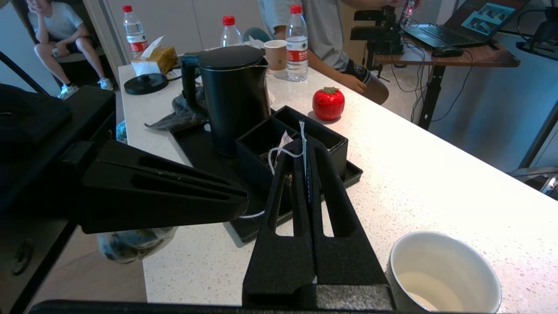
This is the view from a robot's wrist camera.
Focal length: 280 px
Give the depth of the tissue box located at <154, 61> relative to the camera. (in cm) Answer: ~92.1cm
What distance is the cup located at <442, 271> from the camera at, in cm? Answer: ~29.7cm
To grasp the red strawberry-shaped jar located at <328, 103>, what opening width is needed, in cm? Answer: ~7.2cm
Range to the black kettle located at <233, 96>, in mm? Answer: ~493mm
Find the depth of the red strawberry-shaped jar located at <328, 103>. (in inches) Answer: ~25.0in
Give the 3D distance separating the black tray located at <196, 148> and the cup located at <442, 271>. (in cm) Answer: ~48.9cm
